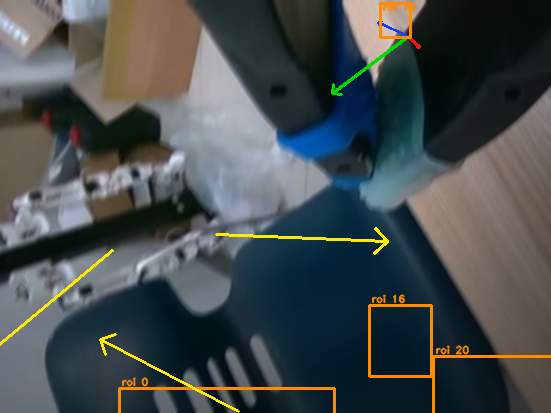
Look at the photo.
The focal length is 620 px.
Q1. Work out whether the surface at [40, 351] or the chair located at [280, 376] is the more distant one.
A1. surface at [40, 351]

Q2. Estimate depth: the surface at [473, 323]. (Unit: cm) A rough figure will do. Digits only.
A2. 84

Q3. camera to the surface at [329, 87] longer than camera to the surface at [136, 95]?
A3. nope

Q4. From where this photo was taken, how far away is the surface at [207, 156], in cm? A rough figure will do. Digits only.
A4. 175

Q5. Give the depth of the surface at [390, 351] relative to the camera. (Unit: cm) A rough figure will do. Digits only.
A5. 94

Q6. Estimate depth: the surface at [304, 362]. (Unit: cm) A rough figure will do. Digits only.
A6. 110

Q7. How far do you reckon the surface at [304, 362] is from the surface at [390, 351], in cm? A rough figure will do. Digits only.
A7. 21

